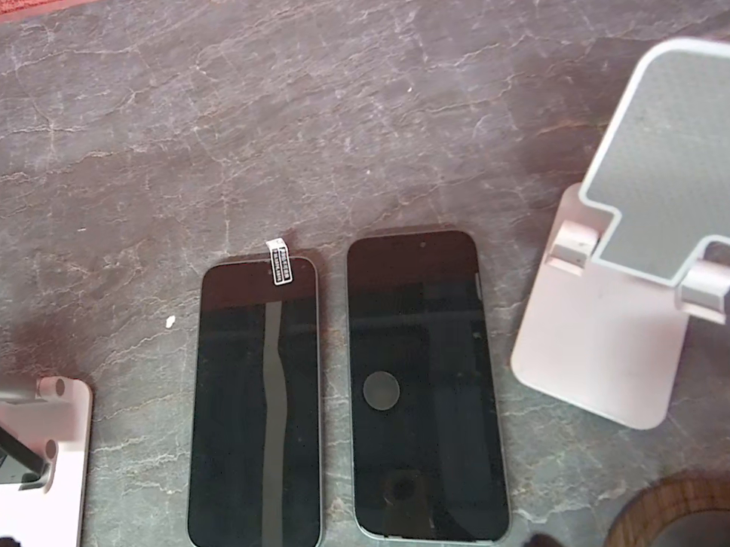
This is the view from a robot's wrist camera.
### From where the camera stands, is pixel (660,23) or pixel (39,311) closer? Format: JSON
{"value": "pixel (39,311)"}

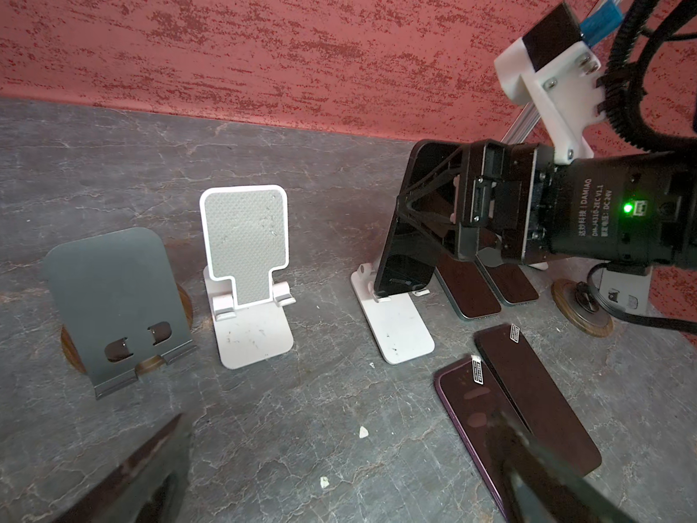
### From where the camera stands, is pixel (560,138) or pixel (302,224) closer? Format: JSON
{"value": "pixel (560,138)"}

